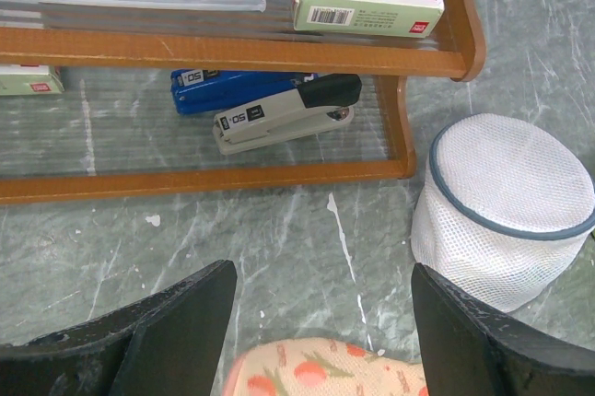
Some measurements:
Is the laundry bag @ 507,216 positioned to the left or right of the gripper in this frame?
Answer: Right.
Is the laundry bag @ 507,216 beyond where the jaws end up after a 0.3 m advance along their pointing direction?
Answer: No.
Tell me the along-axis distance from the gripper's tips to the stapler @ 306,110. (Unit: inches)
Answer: 9.7 in.
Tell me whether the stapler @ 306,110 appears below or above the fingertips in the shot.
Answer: Above.
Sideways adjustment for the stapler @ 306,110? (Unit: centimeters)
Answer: Left by 2.8 cm.
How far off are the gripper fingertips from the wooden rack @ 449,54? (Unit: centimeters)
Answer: 25.4 cm.
